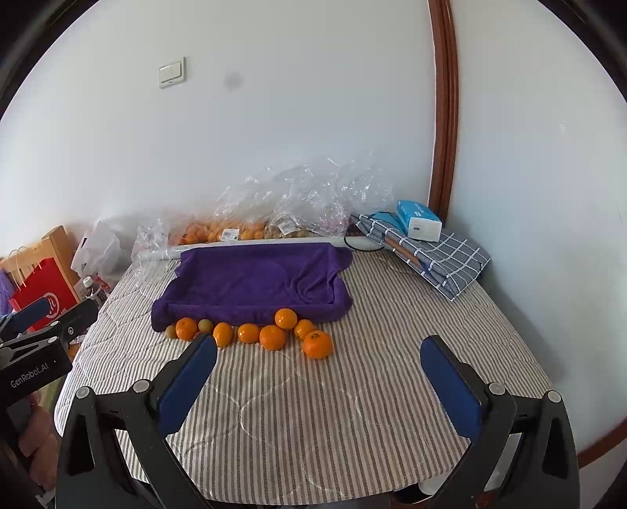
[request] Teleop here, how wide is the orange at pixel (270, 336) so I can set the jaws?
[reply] Around 3.9 cm.
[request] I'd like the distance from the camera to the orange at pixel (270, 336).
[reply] Around 34.3 cm.
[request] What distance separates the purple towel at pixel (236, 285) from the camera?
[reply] Around 47.2 cm.
